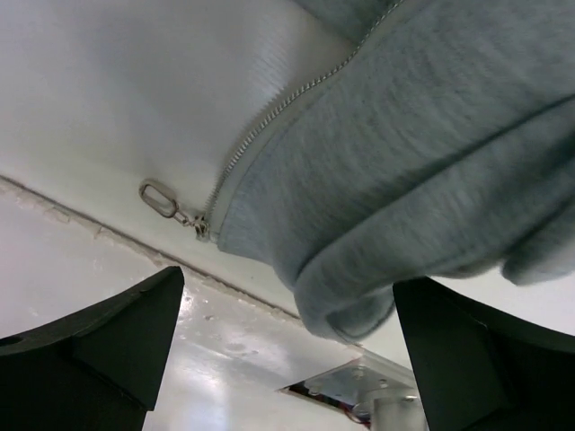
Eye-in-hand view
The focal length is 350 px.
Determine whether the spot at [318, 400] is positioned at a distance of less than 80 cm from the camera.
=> Yes.
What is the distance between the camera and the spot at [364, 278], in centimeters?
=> 11.1
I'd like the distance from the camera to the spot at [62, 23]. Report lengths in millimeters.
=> 132
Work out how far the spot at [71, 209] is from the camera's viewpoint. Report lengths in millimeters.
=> 208
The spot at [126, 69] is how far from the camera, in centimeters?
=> 14.2
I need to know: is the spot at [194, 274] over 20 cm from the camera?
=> Yes.
